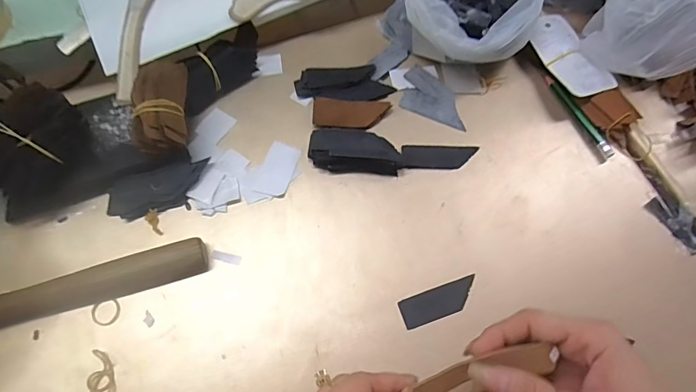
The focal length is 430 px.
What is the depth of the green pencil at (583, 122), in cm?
40.6
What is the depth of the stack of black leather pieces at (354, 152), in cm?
37.2
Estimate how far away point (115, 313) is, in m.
0.317
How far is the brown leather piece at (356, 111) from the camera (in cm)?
39.3
